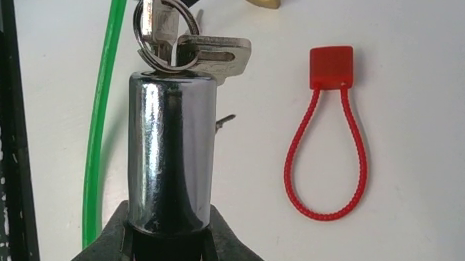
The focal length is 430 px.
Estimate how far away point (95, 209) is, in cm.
39.1
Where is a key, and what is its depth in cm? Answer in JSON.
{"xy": [223, 53], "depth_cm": 10.3}
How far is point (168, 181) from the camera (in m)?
0.102
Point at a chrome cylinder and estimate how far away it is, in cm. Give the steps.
Position in the image: (173, 99)
Edges: (169, 235), (173, 76)
Apparent span = √((173 - 169)² + (235 - 76)²) = 159 px
Actual span ≈ 3.8 cm
Depth = focal length · actual span / apparent span = 430 · 3.8 / 159 = 10.3 cm
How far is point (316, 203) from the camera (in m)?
0.331
